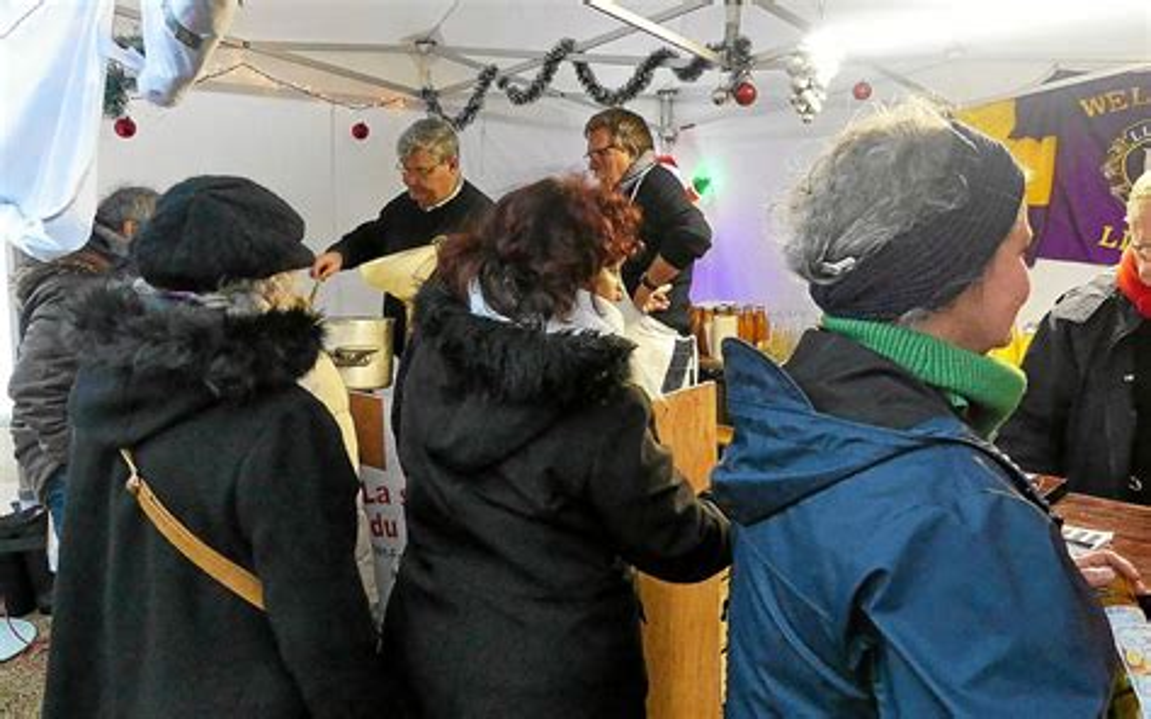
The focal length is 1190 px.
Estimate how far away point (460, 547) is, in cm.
191.3
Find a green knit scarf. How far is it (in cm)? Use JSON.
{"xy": [943, 370], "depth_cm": 141.3}
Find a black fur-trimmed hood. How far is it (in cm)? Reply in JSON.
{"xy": [195, 343], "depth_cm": 181.1}
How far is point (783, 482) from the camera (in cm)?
140.8
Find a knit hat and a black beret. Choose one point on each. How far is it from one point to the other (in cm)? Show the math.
Knit hat: pixel (936, 241), depth ≈ 140.6 cm
Black beret: pixel (219, 236), depth ≈ 183.3 cm
Offset in the image plane ≈ 97.2 cm
Depth offset = 183.3 - 140.6 = 42.7 cm
Distance = sqrt(offset in the image plane^2 + depth offset^2) = sqrt(97.2^2 + 42.7^2) = 106.2 cm
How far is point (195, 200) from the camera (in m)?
1.851
